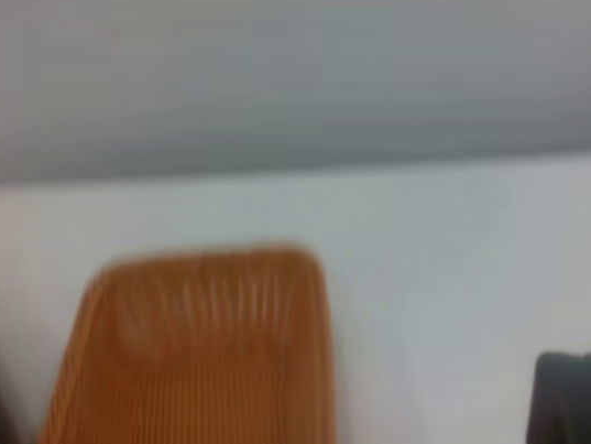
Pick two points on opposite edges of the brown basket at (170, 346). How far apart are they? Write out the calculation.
Actual size ≈ 19.2 cm
Edge pixels: (63, 364), (330, 364)
Size in pixels = 330 - 63 = 267 px
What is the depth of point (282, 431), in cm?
52.5
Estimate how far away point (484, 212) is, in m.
0.730
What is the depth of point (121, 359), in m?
0.555
